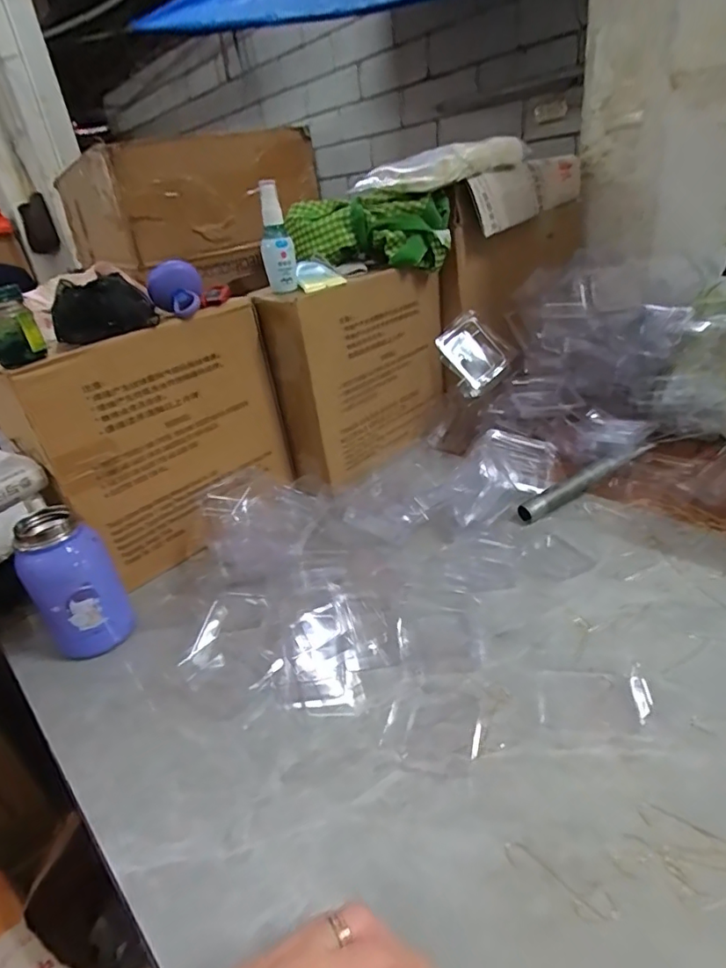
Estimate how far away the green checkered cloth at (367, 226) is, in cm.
70.5
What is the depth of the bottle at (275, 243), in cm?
61.4
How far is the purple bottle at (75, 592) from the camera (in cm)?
50.8
